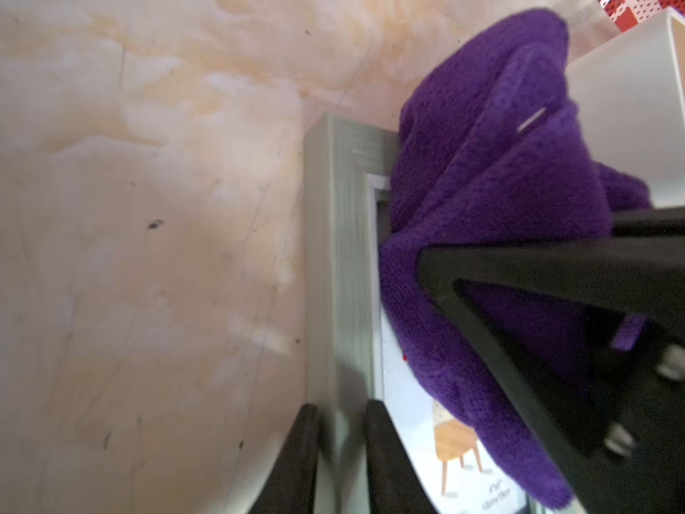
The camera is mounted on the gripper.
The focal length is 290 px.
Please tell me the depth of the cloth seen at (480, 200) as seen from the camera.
8 cm.
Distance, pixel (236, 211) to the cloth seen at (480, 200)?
8 cm.
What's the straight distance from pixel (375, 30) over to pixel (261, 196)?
10 cm.
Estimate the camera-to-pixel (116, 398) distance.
8 cm.
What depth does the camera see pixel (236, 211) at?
10 cm.
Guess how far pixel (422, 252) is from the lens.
10 cm.
